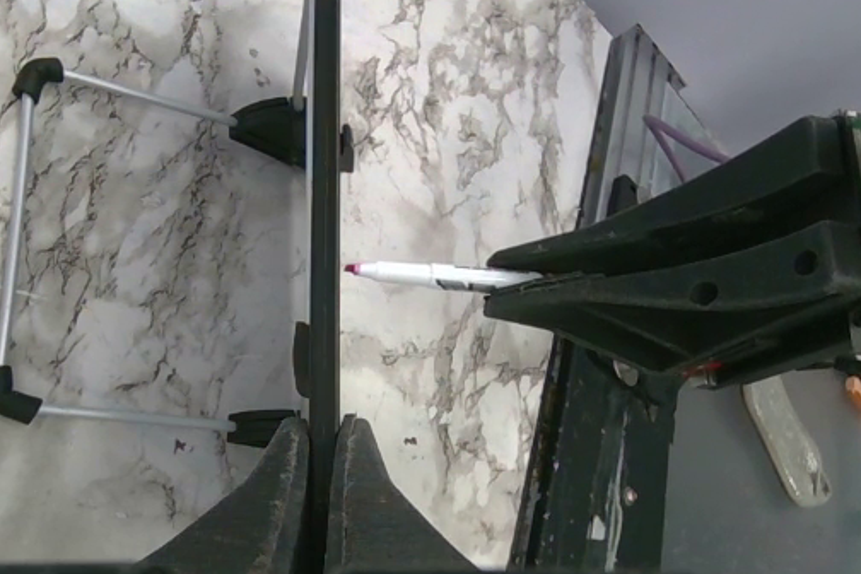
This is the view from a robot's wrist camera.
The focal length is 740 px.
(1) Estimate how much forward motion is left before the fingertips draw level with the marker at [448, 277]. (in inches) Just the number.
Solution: 4.8
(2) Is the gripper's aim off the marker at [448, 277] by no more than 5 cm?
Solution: No
